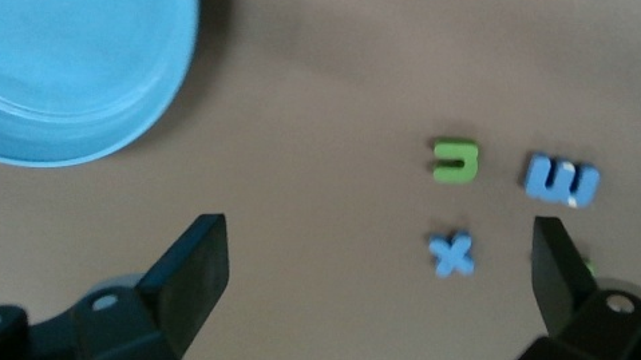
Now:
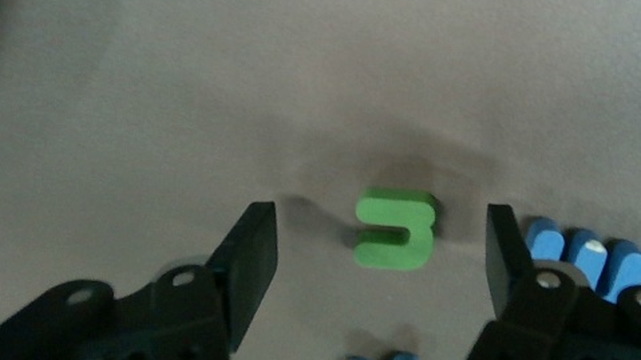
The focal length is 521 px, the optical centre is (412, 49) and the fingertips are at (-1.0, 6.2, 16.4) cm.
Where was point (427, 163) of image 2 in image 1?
[472, 124]
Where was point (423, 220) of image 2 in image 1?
[472, 154]
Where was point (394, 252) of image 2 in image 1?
[455, 173]
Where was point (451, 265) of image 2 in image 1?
[488, 179]
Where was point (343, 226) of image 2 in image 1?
[426, 158]
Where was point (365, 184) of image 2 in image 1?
[438, 136]
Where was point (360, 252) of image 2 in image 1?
[436, 173]
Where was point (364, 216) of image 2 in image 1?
[438, 154]
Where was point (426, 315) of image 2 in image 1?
[474, 208]
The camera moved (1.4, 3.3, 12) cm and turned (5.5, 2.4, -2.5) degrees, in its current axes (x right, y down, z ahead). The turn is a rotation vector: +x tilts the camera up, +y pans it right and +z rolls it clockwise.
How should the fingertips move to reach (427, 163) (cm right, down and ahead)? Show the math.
Match in image 1: (472, 124)
Lens distortion: small
With the camera's turn undone = (472, 124) rotated by (-5.5, -2.4, 2.5) degrees = (446, 178)
Shift in x = 446 - 427 = 19 px
Pixels from centre = 446 - 412 = 34 px
Depth = (focal length × move right - pixels from centre × move ahead) / shift = (521 × 1.4 - 34 × 12) / 19 = (729.4 - 408) / 19 = 321.4 / 19 = 16.9 cm
Right of the camera = (x - centre x) × depth / focal length = (427 - 412) × 16.9 / 521 = 0.5 cm
Down from the camera = (y - centre y) × depth / focal length = (163 - 49) × 16.9 / 521 = 3.7 cm
Offset = (right, down, depth) - fingertips = (0.5, 3.7, 16.9) - (-1.0, 6.2, 16.4) = (1.5, -2.5, 0.5) cm
Between the fingers? no
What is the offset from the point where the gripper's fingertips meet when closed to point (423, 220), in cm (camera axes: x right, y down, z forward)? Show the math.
Match in image 1: (472, 154)
Lens distortion: small
With the camera's turn undone = (472, 154) rotated by (-5.5, -2.4, 2.5) degrees = (445, 209)
Shift in x = 445 - 423 = 22 px
Pixels from centre = 445 - 412 = 33 px
Depth = (focal length × move right - pixels from centre × move ahead) / shift = (521 × 1.4 - 33 × 12) / 22 = (729.4 - 396) / 22 = 333.4 / 22 = 15.2 cm
Right of the camera = (x - centre x) × depth / focal length = (423 - 412) × 15.2 / 521 = 0.3 cm
Down from the camera = (y - centre y) × depth / focal length = (220 - 49) × 15.2 / 521 = 5.0 cm
Offset = (right, down, depth) - fingertips = (0.3, 5.0, 15.2) - (-1.0, 6.2, 16.4) = (1.3, -1.2, -1.2) cm
Between the fingers? maybe
